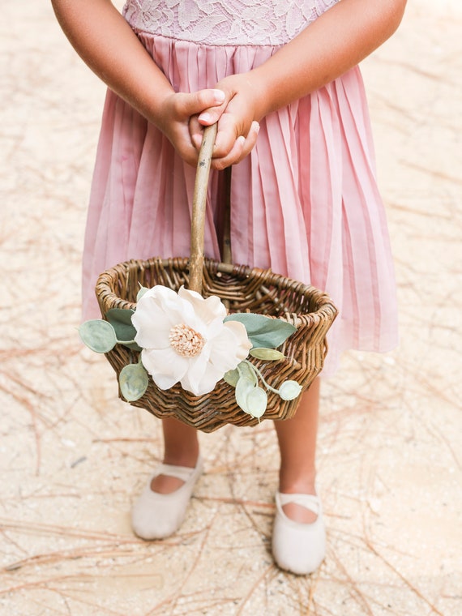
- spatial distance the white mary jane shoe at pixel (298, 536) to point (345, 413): 1.1 ft
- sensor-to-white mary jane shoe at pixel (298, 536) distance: 4.9 ft
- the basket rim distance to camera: 4.5 ft
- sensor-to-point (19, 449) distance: 5.6 ft
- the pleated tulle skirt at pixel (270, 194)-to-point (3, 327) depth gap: 2.3 ft
